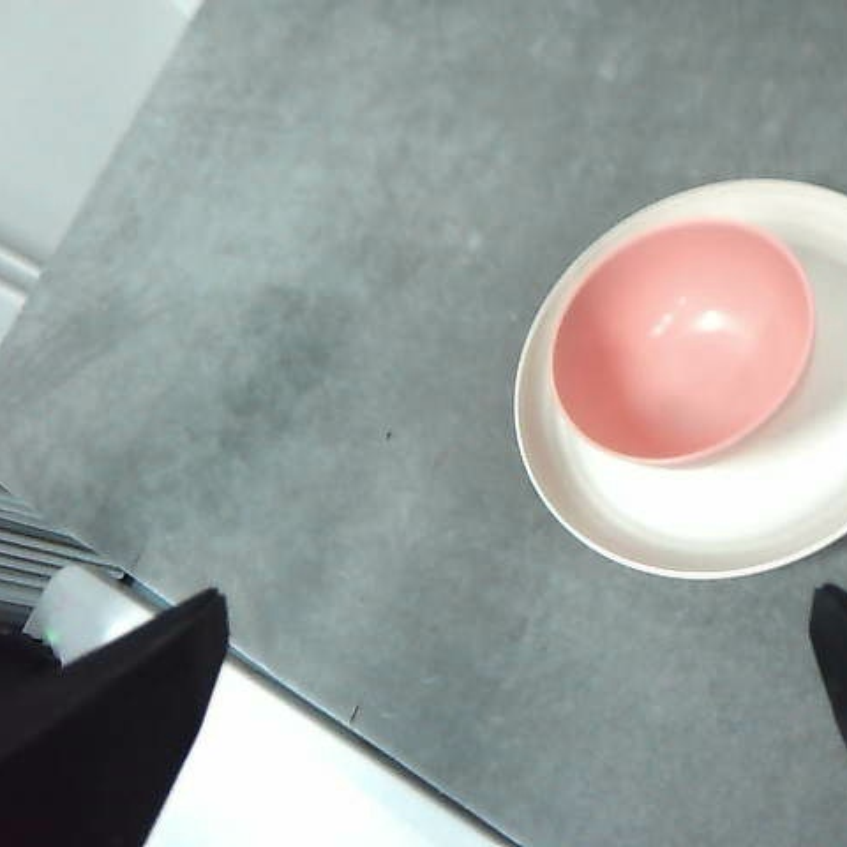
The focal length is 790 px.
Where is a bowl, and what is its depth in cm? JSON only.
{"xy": [687, 330], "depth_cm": 40.7}
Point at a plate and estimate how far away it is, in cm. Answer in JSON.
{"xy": [749, 510], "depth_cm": 36.0}
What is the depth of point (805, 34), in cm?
44.2
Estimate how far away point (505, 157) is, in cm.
51.5
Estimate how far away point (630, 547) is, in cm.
37.1
